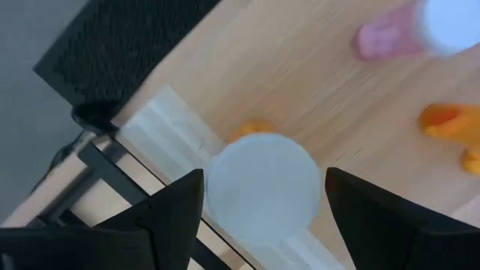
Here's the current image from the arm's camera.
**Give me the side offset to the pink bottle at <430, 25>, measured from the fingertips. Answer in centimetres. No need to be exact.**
6 centimetres right

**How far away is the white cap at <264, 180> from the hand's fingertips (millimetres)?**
26 millimetres

